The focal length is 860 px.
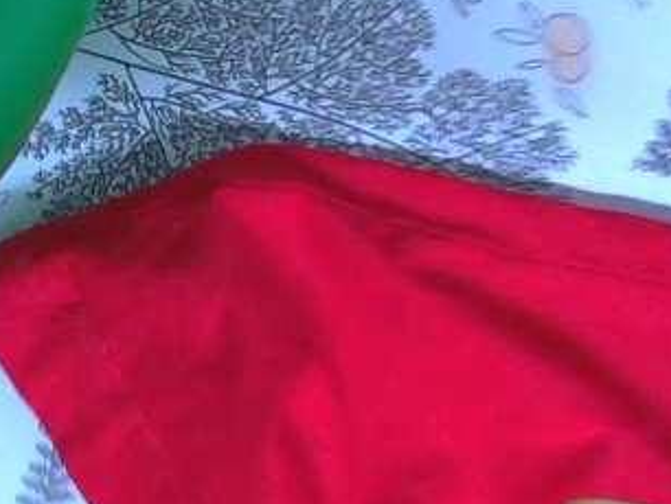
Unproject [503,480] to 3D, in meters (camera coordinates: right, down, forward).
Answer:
(0.037, 0.051, 0.196)

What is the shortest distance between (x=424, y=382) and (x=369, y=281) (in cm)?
2.5

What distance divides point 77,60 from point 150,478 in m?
0.087

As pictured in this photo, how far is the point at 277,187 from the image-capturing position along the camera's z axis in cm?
17.9

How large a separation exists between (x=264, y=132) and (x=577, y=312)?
0.082 m

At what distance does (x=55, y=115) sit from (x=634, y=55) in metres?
0.134

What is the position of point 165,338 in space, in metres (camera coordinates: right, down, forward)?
(-0.034, 0.017, 0.168)

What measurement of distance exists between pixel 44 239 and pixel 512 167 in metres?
0.105

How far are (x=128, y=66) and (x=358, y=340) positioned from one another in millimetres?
77

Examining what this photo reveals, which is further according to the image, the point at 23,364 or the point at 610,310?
the point at 610,310

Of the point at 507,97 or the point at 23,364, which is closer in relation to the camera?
the point at 23,364

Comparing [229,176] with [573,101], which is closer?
[229,176]

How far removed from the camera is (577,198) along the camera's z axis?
0.669 feet

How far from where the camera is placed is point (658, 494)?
0.205 metres

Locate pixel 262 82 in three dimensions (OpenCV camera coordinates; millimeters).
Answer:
(-16, -37, 184)

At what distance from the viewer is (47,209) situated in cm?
17.3

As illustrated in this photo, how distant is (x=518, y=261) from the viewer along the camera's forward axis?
0.196 m

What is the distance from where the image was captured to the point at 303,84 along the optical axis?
0.187 m

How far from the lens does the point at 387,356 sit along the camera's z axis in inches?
7.43

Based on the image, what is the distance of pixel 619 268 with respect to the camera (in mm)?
203

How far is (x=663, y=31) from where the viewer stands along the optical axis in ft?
0.688
